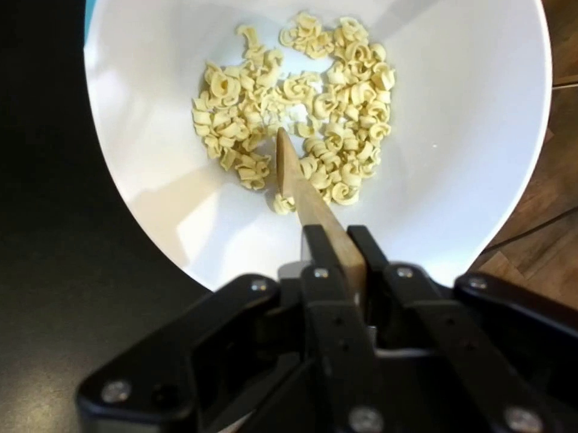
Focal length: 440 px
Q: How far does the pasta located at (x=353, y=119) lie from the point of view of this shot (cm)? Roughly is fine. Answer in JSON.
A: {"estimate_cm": 38}
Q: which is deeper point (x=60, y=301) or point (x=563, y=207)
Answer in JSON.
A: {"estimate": "point (x=563, y=207)"}
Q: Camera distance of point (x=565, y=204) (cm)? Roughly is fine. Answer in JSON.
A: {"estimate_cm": 135}
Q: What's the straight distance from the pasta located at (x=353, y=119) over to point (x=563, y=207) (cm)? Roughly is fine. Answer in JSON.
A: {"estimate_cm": 123}
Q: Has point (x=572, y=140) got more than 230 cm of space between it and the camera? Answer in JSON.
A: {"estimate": false}
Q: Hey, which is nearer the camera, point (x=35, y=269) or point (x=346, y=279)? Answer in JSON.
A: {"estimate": "point (x=346, y=279)"}
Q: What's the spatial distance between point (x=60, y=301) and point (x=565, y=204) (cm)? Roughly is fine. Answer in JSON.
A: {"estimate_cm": 139}
